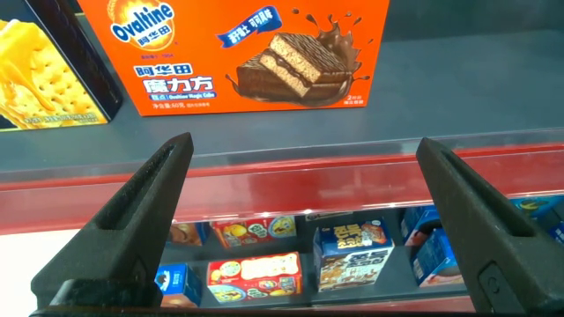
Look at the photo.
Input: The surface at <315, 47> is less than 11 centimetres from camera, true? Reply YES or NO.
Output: NO
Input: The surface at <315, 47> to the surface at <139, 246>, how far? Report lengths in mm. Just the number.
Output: 144
